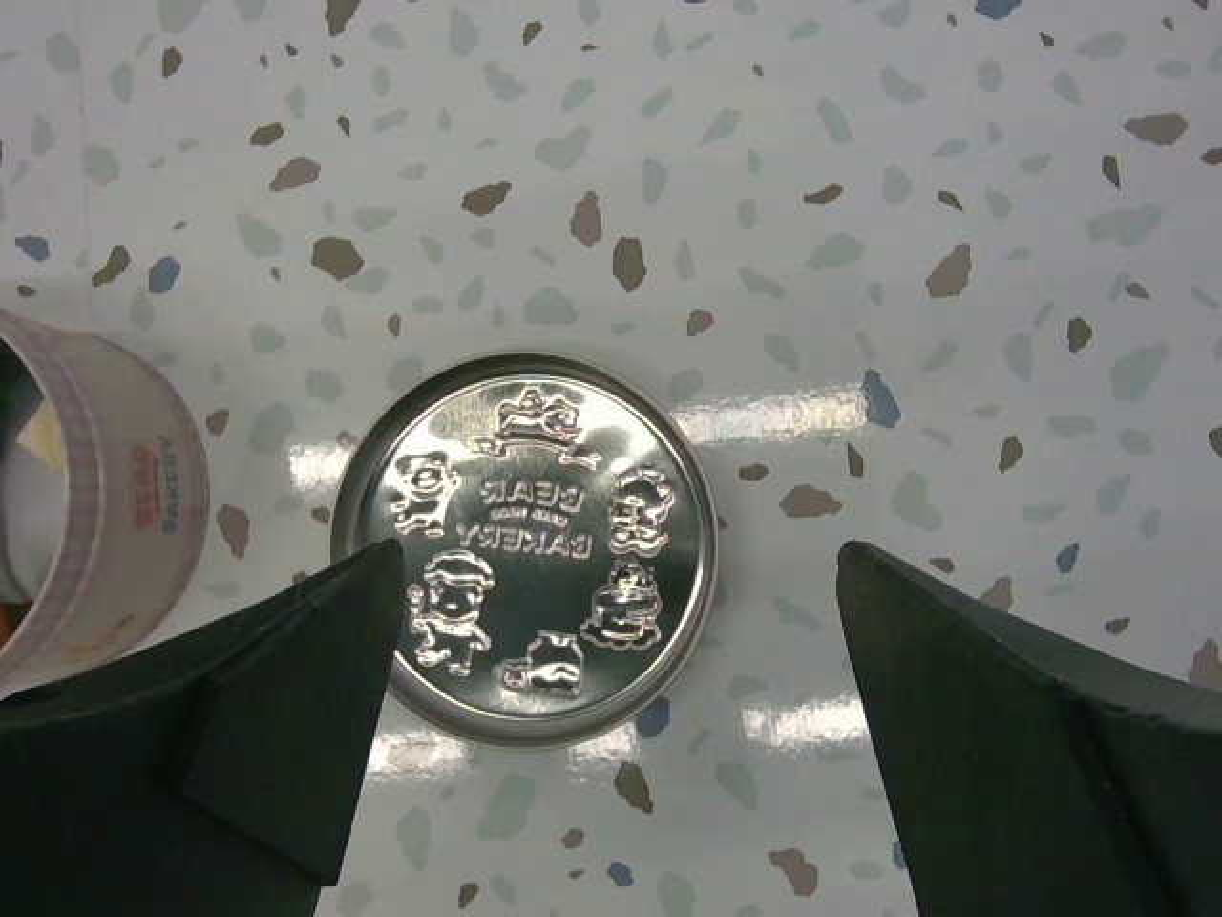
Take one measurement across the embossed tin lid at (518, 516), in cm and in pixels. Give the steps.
Physical size ≈ 14.0 cm
Edges: (454, 368), (610, 729)
Size in pixels = √((610 − 454)² + (729 − 368)²) = 393 px
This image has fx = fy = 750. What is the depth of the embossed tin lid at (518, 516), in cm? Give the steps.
Distance = focal length × physical size ÷ size in pixels = 750 × 14.0 ÷ 393 = 26.7 cm
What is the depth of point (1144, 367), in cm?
26.1
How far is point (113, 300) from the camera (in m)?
0.292
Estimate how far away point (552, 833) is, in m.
0.267
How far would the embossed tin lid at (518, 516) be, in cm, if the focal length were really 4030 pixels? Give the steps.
Distance = focal length × physical size ÷ size in pixels = 4030 × 14.0 ÷ 393 = 143.6 cm
